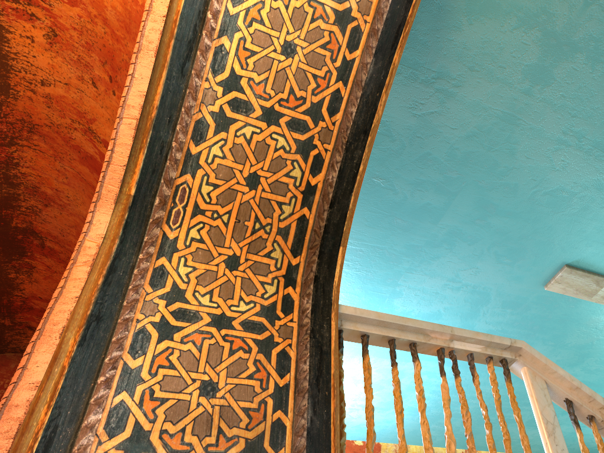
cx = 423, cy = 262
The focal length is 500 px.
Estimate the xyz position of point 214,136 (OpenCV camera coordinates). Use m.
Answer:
(-1.06, -0.64, 2.54)

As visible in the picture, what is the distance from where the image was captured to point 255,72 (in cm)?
256

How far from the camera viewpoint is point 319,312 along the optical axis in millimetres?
2626

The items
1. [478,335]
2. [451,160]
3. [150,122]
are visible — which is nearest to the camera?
[150,122]

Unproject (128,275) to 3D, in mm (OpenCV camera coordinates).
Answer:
(-1326, 57, 2260)

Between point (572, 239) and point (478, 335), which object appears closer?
point (478, 335)

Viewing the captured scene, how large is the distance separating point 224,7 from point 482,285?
10.8 ft

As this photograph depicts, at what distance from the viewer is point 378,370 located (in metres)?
5.78

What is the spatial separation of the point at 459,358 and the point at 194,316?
156cm

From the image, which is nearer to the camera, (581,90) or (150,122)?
(150,122)

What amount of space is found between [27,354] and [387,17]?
224cm

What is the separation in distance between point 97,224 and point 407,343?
66.0 inches

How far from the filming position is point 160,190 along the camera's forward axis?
2.45 m

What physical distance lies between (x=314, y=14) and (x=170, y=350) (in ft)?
5.80

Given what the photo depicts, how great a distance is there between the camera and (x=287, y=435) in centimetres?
211

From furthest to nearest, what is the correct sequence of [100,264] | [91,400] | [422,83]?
1. [422,83]
2. [100,264]
3. [91,400]

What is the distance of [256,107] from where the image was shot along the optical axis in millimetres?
2595

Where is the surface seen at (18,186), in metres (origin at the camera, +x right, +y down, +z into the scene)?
(-3.51, -0.66, 4.35)

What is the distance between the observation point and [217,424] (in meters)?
2.00

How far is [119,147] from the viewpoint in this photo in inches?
92.7

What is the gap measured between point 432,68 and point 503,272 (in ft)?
7.22

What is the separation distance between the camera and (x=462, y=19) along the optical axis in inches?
120
